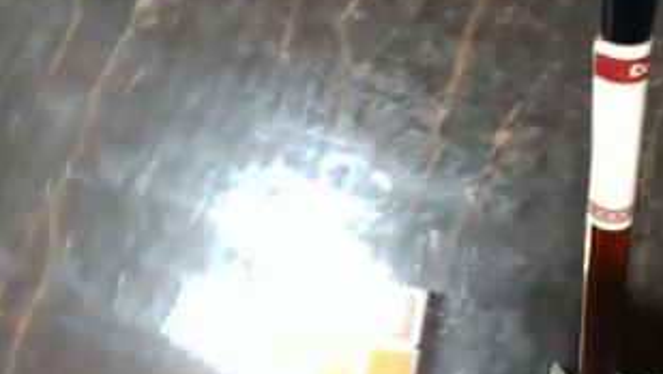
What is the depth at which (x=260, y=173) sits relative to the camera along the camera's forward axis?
0.37 m

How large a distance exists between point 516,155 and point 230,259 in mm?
115

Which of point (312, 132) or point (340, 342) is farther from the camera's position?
point (312, 132)

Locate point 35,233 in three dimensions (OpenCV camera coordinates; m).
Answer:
(-0.111, 0.017, 0.378)

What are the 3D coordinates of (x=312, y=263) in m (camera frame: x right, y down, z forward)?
(-0.007, 0.029, 0.368)

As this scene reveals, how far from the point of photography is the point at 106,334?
37.3 cm

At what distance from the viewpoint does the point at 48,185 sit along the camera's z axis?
0.38m

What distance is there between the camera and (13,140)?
38.2cm

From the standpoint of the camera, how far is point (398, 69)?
371mm

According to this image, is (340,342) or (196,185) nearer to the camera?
(340,342)

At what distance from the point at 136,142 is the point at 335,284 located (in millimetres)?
93

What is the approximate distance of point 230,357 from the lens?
368 millimetres

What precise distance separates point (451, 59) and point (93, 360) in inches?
6.91

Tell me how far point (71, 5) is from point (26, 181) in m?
0.07

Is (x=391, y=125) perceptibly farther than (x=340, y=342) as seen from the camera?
Yes

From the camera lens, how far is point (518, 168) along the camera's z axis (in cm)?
36.4

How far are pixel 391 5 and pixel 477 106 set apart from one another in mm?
51

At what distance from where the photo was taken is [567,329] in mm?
357

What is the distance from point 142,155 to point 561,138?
0.16 metres

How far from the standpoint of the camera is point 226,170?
0.37m

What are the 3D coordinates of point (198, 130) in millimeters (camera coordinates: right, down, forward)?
(-50, -22, 376)
